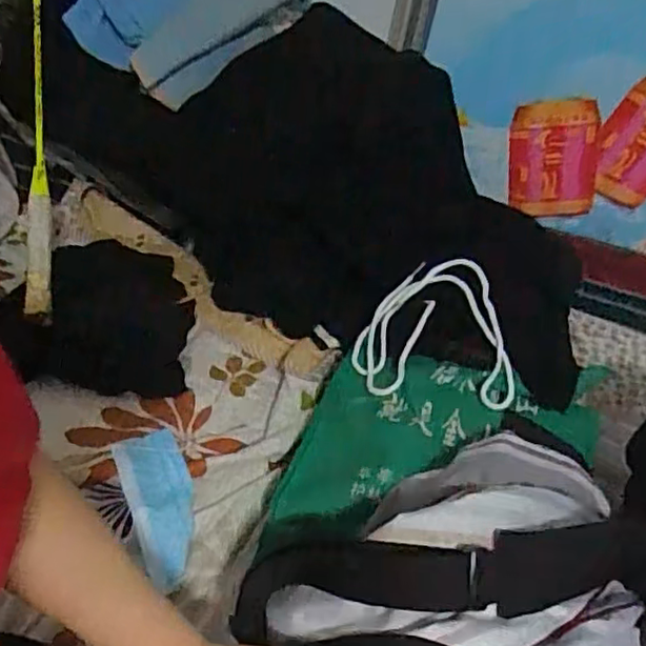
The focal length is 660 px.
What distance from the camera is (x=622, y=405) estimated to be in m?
0.869

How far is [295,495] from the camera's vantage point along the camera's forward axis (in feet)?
2.049

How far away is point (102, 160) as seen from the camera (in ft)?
3.125

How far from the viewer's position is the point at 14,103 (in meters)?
0.883

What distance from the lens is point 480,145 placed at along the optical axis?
1166 mm

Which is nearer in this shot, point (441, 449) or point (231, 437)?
point (441, 449)

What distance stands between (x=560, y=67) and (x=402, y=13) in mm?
286

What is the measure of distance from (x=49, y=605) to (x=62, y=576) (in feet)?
0.073

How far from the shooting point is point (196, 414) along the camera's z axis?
73.6 cm

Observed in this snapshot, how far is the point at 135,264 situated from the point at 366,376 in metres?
0.390

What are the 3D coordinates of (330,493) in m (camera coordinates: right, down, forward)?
(0.007, 0.161, 0.618)

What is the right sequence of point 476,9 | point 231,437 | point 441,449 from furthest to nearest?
point 476,9
point 231,437
point 441,449

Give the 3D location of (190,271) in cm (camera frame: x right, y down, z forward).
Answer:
(-18.7, -7.1, 93.6)

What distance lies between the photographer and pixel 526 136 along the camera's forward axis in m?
1.200

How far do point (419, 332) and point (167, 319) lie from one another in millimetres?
341

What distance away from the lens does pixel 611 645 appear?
1.709ft

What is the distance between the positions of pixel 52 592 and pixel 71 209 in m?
0.744

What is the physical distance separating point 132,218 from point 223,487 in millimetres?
503

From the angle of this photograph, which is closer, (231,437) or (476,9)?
(231,437)

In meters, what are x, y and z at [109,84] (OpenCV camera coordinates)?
(-0.277, -0.308, 0.868)

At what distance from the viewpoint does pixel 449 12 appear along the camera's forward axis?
1189 millimetres

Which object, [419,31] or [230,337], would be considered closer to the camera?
[230,337]

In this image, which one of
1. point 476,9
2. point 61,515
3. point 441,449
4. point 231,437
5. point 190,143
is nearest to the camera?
point 61,515
